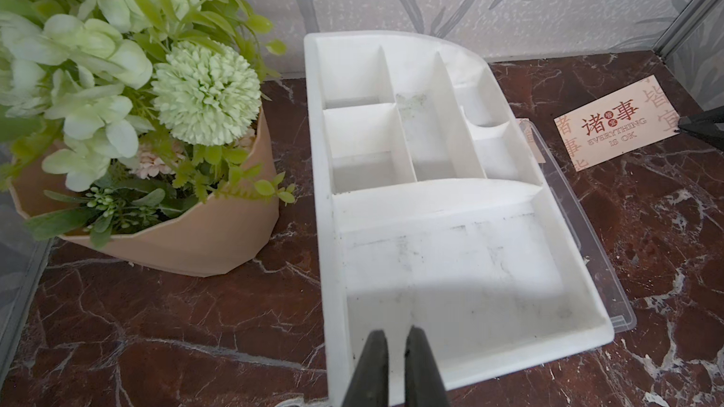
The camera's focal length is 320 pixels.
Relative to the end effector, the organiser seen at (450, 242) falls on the right.
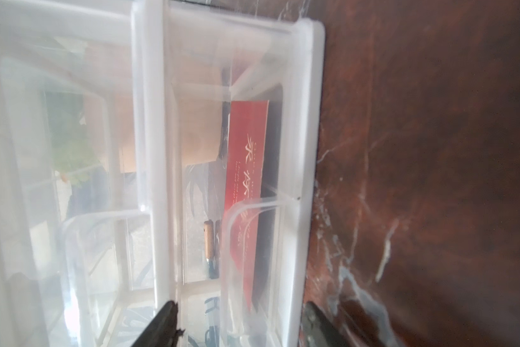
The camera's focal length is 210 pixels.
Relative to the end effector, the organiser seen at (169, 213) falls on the left.
